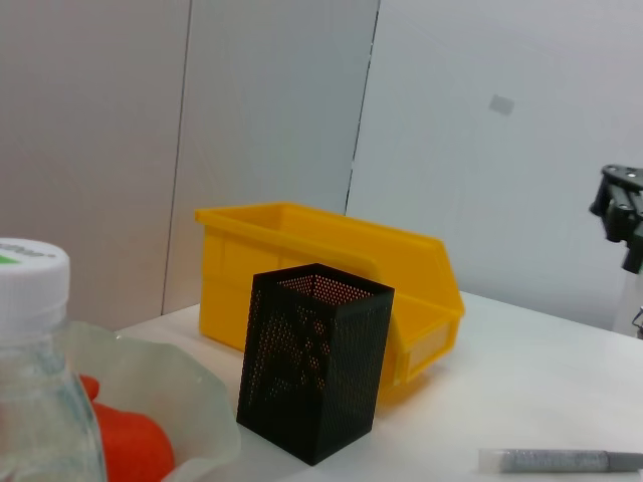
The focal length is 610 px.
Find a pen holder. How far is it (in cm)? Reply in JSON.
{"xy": [317, 323], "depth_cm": 37.9}
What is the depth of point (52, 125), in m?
0.451
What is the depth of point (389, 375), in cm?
45.8
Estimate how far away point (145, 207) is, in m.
0.552
